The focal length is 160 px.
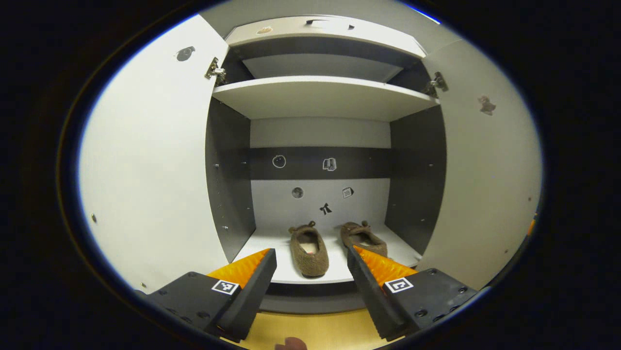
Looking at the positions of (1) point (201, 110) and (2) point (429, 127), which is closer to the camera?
(1) point (201, 110)

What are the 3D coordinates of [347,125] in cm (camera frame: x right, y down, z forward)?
(13.4, -20.6, 51.0)

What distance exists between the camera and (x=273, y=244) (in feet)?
1.420

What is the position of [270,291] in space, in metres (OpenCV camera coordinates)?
(-0.133, 0.445, 0.378)

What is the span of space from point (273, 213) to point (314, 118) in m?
0.409

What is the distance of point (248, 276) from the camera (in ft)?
0.281

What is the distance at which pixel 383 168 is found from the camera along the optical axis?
0.534 metres

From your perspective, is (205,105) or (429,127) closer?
(205,105)

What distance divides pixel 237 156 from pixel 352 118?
0.408m

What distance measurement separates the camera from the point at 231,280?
0.247 ft

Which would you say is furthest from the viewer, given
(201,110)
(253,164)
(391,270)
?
(253,164)

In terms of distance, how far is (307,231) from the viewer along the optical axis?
0.404 meters

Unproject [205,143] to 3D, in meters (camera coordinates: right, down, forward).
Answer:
(-0.198, -0.073, 0.243)

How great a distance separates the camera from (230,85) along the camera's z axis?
230 millimetres

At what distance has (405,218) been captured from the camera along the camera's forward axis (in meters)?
0.400

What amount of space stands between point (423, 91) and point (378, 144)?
291mm

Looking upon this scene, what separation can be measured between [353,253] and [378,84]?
327 millimetres

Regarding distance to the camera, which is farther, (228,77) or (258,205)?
(258,205)

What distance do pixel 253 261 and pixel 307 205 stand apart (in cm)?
43.9

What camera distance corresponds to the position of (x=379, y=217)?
55.7 centimetres

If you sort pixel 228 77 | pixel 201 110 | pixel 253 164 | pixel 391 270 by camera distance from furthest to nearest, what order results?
pixel 253 164, pixel 228 77, pixel 201 110, pixel 391 270

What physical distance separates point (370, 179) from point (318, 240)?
0.317 m

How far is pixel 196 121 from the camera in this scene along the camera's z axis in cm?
18.9
